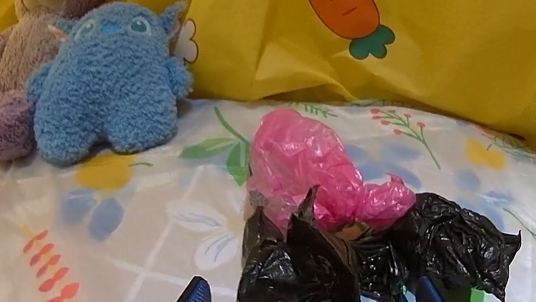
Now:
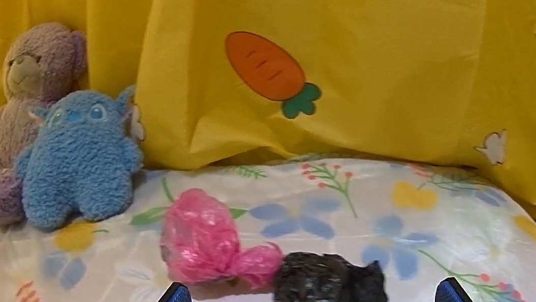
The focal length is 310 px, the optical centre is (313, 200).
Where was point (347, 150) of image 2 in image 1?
[411, 101]
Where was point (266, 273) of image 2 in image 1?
[396, 219]
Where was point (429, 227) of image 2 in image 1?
[505, 188]
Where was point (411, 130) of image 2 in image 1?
[483, 89]
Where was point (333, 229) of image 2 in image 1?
[418, 178]
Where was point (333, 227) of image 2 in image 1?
[418, 176]
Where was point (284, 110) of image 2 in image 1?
[351, 50]
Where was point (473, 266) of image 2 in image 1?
out of view
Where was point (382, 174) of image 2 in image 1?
[451, 129]
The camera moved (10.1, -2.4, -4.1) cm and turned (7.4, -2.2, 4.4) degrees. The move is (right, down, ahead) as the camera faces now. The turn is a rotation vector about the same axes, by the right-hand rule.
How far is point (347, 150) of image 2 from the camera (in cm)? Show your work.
Same point in image 1: (411, 101)
Lens distortion: too large to triangulate
Estimated depth ≈ 46.7 cm
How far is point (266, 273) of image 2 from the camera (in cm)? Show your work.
Same point in image 1: (396, 219)
Lens distortion: small
With the camera's turn undone = (396, 219) rotated by (-7.4, 2.2, -4.4) degrees = (413, 253)
Shift in x = 413 - 266 = 147 px
Pixels from centre = 413 - 313 = 100 px
Depth = (focal length · move right - pixels from centre · move ahead) / shift = (310 · 10.1 - 100 · (-4.1)) / 147 = (3131 - (-410)) / 147 = 3541 / 147 = 24.1 cm
